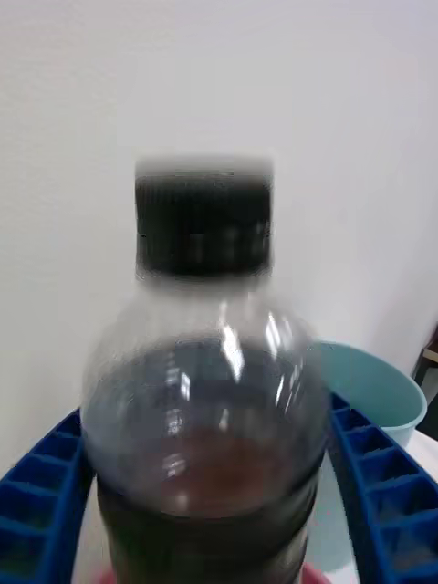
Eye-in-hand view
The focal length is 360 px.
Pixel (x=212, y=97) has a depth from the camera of 10.2 in.
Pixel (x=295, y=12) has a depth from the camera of 11.4 in.
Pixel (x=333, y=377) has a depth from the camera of 19.4 in.
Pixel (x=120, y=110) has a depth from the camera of 8.5 in.
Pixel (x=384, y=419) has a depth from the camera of 17.3 in.
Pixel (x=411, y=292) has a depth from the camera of 32.4 in.
